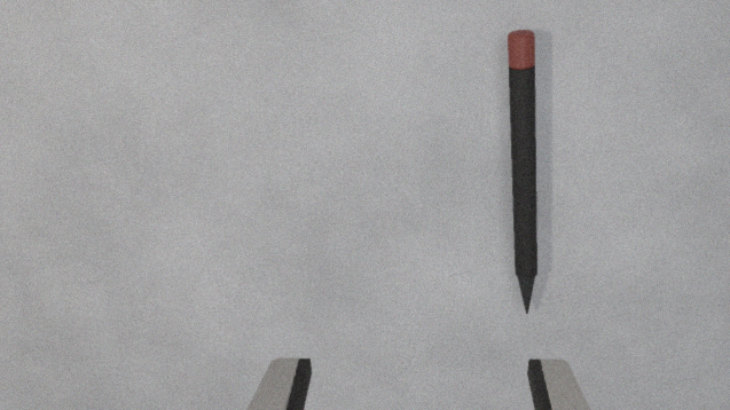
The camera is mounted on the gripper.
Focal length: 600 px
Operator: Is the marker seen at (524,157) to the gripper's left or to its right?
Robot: right
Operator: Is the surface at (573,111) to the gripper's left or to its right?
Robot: right
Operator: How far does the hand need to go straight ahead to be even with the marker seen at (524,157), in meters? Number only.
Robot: 0.154
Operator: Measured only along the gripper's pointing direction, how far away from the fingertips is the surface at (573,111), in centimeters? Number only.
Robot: 16.5
